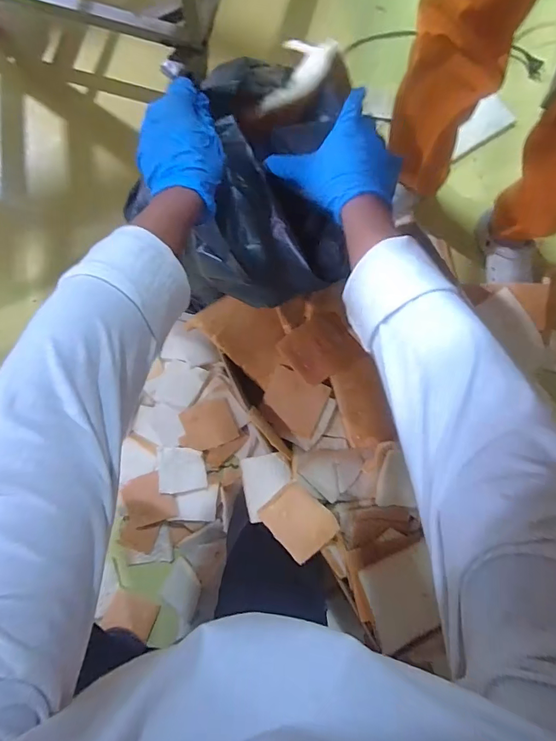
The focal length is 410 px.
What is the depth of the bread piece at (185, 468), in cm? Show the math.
Edges: (157, 471), (206, 471)
Real size ≈ 10.1 cm
Size in pixels = 206 - 157 = 49 px
Depth = focal length × real size / size in pixels = 410 × 10.1 / 49 = 84.5 cm
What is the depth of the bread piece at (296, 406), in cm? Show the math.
Edges: (265, 389), (320, 416)
Real size ≈ 10.4 cm
Size in pixels = √((320 - 265)² + (416 - 389)²) = 61 px
Depth = focal length × real size / size in pixels = 410 × 10.4 / 61 = 69.9 cm
